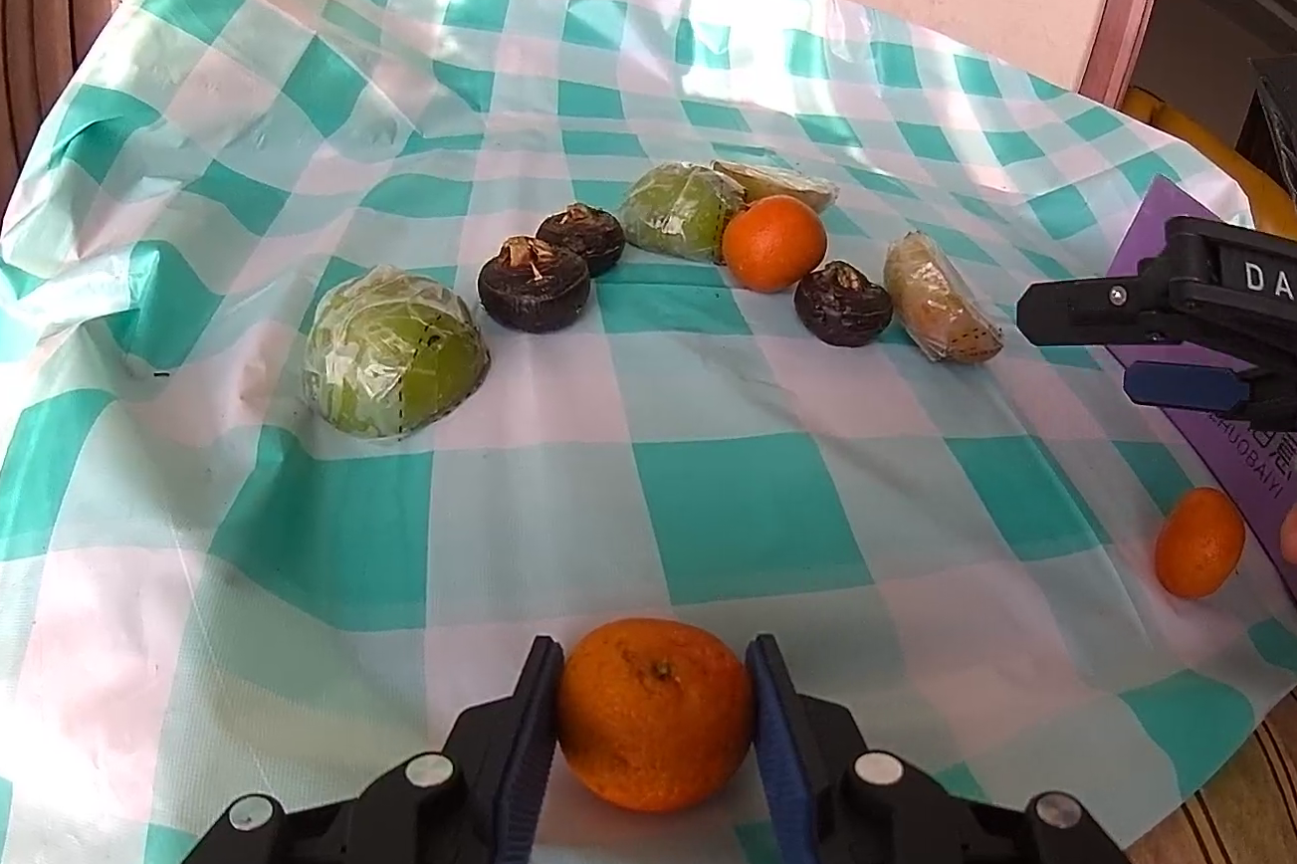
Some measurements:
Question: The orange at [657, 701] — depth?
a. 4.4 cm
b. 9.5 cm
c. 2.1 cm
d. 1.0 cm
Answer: b

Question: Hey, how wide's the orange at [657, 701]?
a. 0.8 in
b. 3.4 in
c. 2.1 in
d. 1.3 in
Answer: d

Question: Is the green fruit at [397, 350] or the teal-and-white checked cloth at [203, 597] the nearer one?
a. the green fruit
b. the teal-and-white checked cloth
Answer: b

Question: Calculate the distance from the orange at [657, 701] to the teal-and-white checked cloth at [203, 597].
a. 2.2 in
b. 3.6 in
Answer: b

